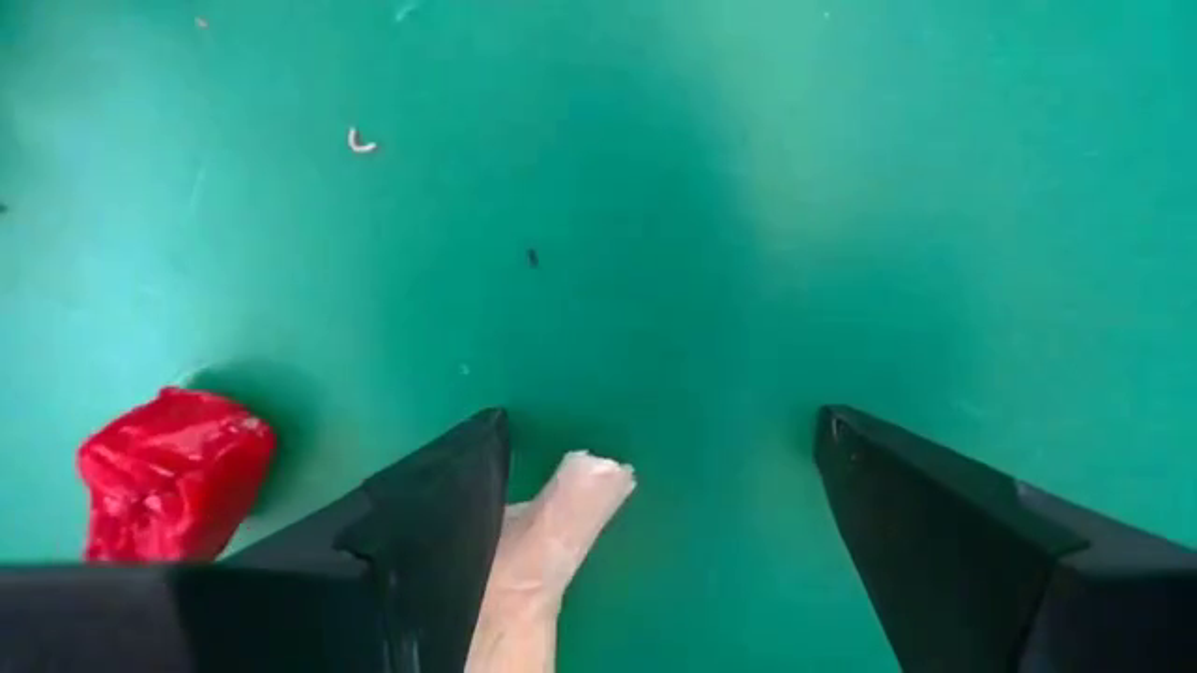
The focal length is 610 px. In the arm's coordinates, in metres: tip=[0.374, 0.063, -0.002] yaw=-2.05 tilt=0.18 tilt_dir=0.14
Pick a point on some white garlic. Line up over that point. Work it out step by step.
White garlic: at (554, 533)
Going straight down, the gripper lands at: (653, 436)
Error right in the picture ≈ -0.018 m
Error up in the picture ≈ -0.019 m
Picture right, in the arm's axes = (cos(yaw), sin(yaw)) = (cos(-2.05), sin(-2.05)) = (-0.461, -0.887)
Picture up, in the arm's axes = (-sin(yaw), cos(yaw)) = (0.887, -0.461)
Move = error right × picture right + error up × picture up = -0.018 × (-0.461, -0.887) + (-0.019) × (0.887, -0.461) = (-0.009, 0.025) m
New position = tip + move = (0.374, 0.063) + (-0.009, 0.025) = (0.365, 0.088) m
Distance to move = √((-0.009)² + 0.025²) = 0.027 m
Lined up before the move (within 0.02 m)? 0.027 ≥ 0.02, so no
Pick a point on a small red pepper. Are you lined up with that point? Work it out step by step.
Small red pepper: at (169, 473)
Going straight down, the gripper lands at: (653, 436)
Error right in the picture ≈ -0.077 m
Error up in the picture ≈ -0.001 m
Picture right, in the arm's axes = (cos(yaw), sin(yaw)) = (cos(-2.05), sin(-2.05)) = (-0.461, -0.887)
Picture up, in the arm's axes = (-sin(yaw), cos(yaw)) = (0.887, -0.461)
Move = error right × picture right + error up × picture up = -0.077 × (-0.461, -0.887) + (-0.001) × (0.887, -0.461) = (0.035, 0.069) m
New position = tip + move = (0.374, 0.063) + (0.035, 0.069) = (0.409, 0.132) m
Distance to move = √(0.035² + 0.069²) = 0.077 m
Lined up (within 0.02 m)? 0.077 ≥ 0.02, so no
